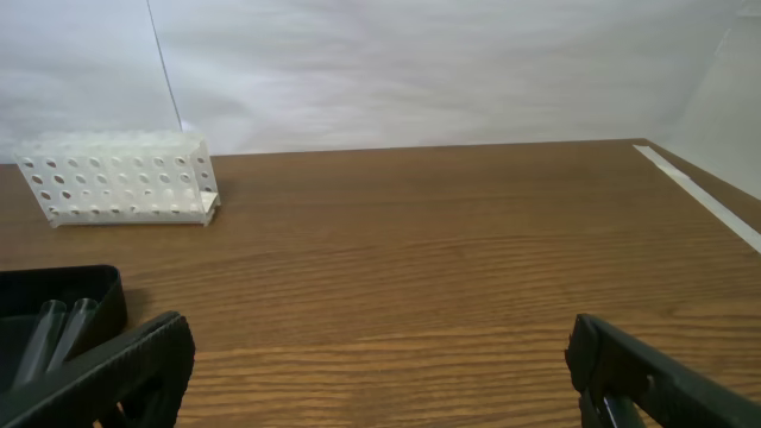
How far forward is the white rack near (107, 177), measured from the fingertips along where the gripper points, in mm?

approximately 281 mm

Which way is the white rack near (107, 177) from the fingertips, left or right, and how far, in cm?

31.2 cm left

